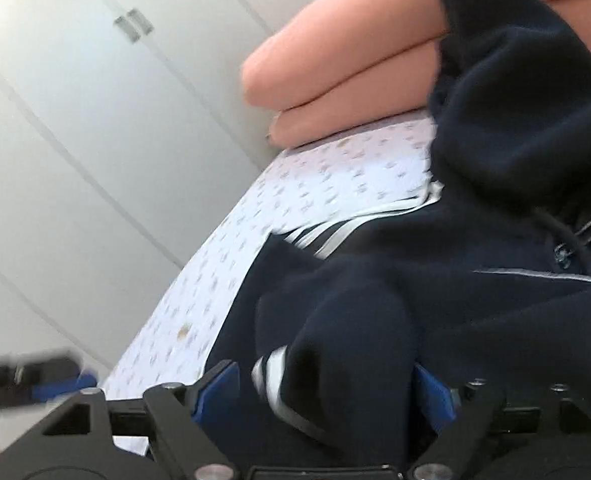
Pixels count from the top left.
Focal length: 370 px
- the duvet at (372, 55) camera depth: 46 cm
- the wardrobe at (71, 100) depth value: 102 cm
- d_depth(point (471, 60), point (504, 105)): 4 cm
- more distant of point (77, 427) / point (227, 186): point (227, 186)
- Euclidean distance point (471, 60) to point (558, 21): 10 cm
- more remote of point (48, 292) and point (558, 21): point (48, 292)
